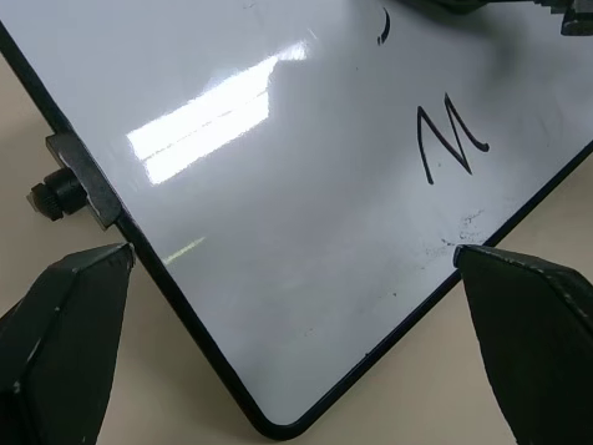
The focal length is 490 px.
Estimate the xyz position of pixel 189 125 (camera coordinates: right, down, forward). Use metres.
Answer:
(-0.032, -0.029, 0.146)

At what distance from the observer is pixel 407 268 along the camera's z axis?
173 millimetres

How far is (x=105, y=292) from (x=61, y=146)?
0.057 m

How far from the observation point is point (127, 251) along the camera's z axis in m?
0.107

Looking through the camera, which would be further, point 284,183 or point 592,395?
point 284,183

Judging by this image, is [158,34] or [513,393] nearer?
[513,393]

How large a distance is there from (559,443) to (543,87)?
186 millimetres

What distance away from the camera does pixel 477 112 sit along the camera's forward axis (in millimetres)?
201

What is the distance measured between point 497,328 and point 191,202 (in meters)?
0.088

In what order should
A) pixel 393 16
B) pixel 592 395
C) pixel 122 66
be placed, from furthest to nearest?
pixel 393 16 > pixel 122 66 > pixel 592 395

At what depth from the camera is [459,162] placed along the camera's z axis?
0.193 metres

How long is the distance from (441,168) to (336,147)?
0.148ft

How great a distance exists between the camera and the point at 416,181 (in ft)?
0.599

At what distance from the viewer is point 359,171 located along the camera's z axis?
172 millimetres

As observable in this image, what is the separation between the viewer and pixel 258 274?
149 millimetres

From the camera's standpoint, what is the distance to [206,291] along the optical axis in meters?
0.140

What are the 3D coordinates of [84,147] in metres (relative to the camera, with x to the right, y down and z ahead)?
(-0.056, -0.020, 0.126)

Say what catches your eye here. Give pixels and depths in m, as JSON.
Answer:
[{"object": "small black side knob", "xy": [51, 196], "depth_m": 0.117}, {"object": "M-like zigzag", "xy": [452, 138], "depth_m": 0.193}, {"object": "stroke", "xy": [386, 29], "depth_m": 0.187}]
